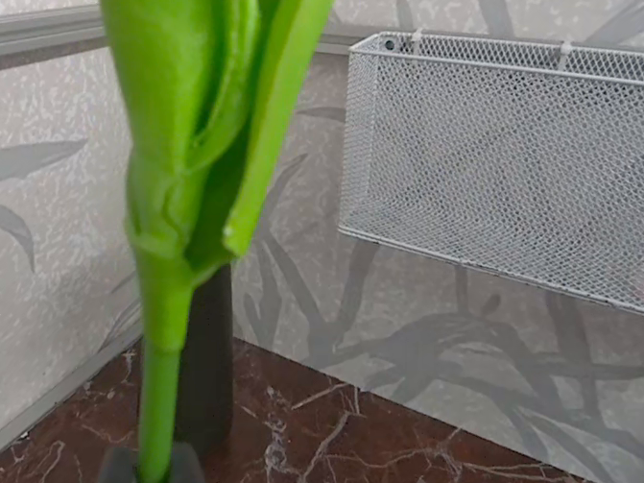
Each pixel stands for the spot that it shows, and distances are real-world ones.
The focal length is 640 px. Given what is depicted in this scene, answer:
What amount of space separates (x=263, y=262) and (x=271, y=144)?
2.619 ft

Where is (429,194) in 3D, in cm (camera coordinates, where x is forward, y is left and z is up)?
(71.9, -10.3, 5.0)

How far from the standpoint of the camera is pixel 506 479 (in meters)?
0.718

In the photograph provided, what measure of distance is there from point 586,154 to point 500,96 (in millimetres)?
86

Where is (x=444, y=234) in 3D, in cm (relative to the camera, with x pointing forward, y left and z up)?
(67.0, -10.8, 1.1)

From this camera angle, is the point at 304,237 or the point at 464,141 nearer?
the point at 464,141

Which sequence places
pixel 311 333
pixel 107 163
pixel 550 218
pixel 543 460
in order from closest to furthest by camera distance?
pixel 550 218, pixel 107 163, pixel 543 460, pixel 311 333

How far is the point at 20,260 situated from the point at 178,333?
637 millimetres

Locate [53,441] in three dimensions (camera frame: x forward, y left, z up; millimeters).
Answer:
(648, 271, -189)

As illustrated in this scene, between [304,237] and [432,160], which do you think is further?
[304,237]

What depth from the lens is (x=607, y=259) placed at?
2.099 feet

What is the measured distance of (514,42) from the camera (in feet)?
2.105

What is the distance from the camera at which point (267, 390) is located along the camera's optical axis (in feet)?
2.535

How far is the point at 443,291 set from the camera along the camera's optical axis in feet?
2.615

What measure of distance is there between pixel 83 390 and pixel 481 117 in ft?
1.638

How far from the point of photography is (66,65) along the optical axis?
2.097 feet

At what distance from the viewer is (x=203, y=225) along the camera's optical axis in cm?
8.1

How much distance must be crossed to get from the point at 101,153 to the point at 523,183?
45.0 cm

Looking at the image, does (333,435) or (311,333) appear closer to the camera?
(333,435)

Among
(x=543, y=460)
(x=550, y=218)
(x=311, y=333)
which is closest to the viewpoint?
(x=550, y=218)

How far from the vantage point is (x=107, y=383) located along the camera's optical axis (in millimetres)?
732

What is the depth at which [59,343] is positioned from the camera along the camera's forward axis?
73.6 centimetres

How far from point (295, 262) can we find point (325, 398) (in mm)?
160
